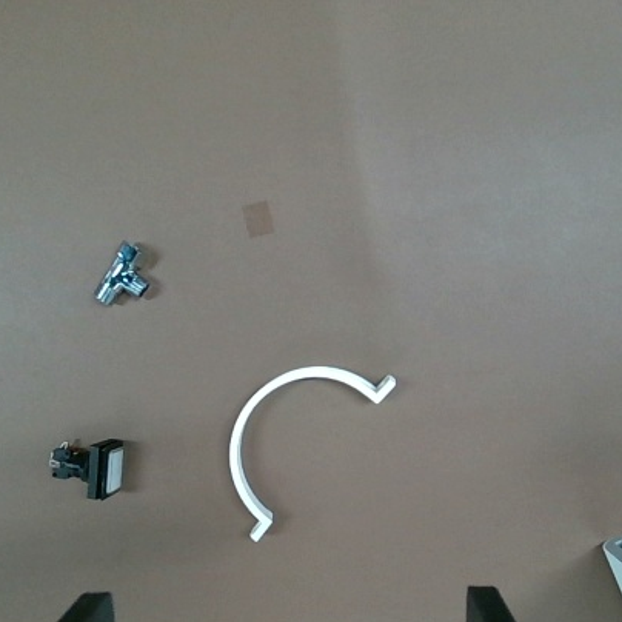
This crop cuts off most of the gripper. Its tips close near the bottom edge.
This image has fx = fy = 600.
<question>Is the fingertip distance to the white C-shaped clip shorter than 200 millimeters? Yes or no?</question>
<answer>no</answer>
<question>Should you shift left or right to be lined up with the small metal fitting located at (122, 276)? Tell me briefly.</question>
<answer>Should be left.</answer>
<question>Does pointing the jaws straight at the small metal fitting located at (122, 276) require an upward or a downward shift in the gripper camera image? Tell me briefly.</question>
<answer>Up, toward the small metal fitting located at (122, 276).</answer>
<question>how far ahead along the gripper direction is the small metal fitting located at (122, 276)
Tell me briefly.</question>
<answer>Close to 380 millimeters.</answer>
